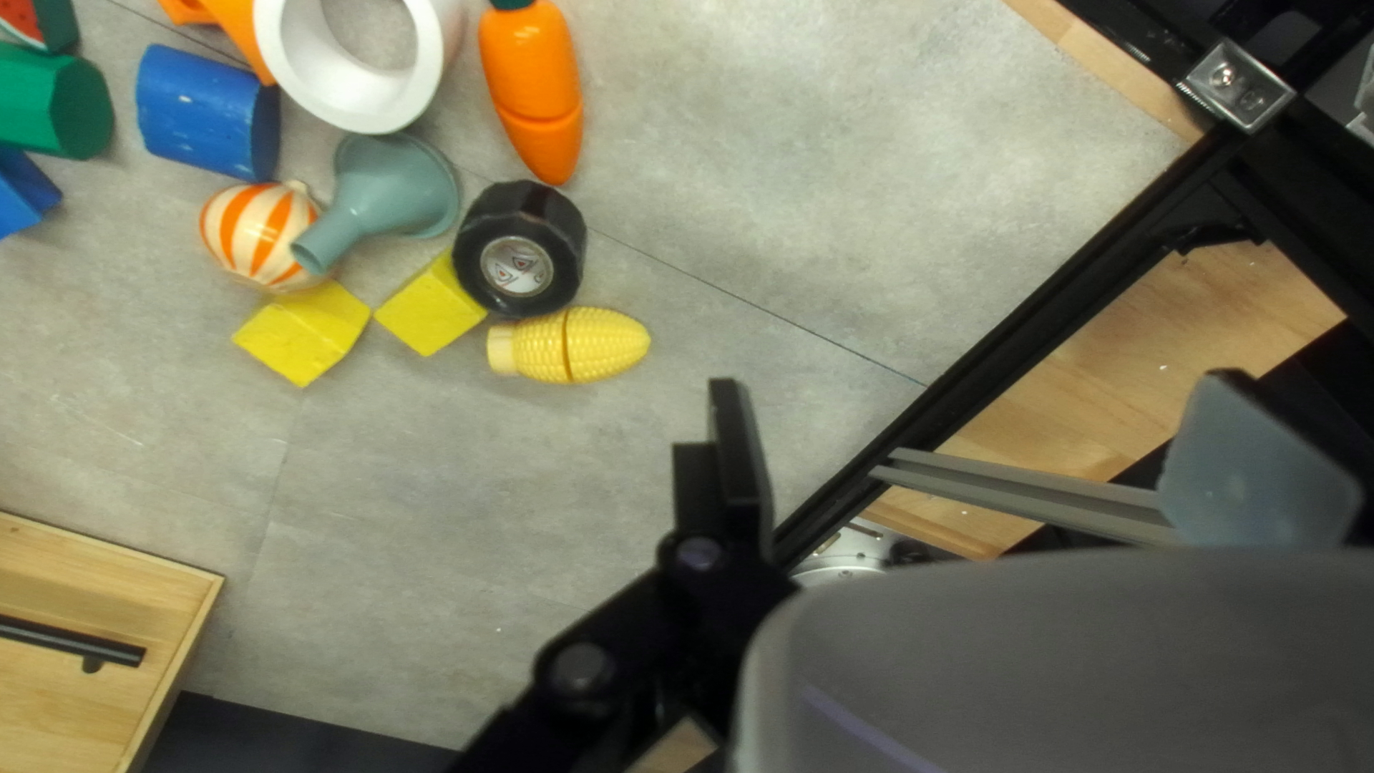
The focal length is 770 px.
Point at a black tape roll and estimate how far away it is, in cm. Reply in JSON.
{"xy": [488, 226], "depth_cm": 32.2}
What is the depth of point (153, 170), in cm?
34.7
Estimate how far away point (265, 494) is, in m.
0.510
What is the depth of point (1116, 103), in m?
0.311
